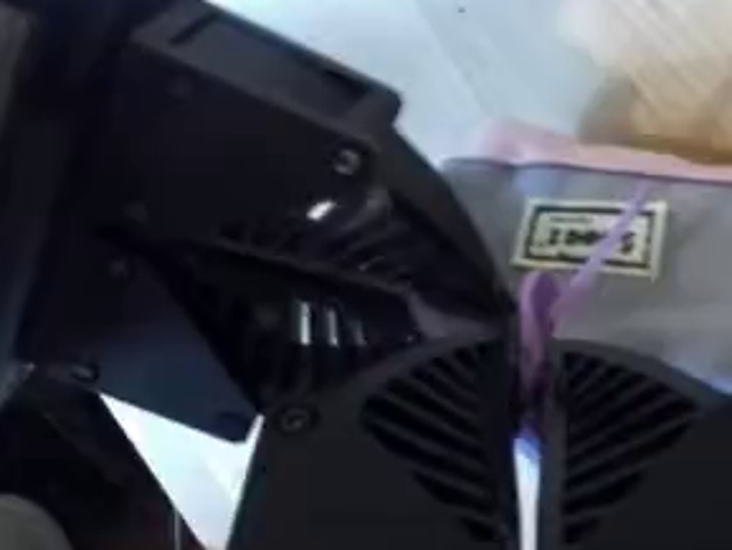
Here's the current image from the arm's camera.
Roughly how much farther back than the spot at [140, 183] is the spot at [604, 221]?
Approx. 0.033 metres
Roughly how much farther back than the spot at [682, 328] is the spot at [84, 495]?
Approx. 1.289 metres
Roughly how much farther back than the spot at [543, 224] is the spot at [84, 500]?
Approx. 1.261 metres
How far would I have to move to get from the spot at [682, 328] to the spot at [125, 272] in a straight line?
Approx. 0.118 metres
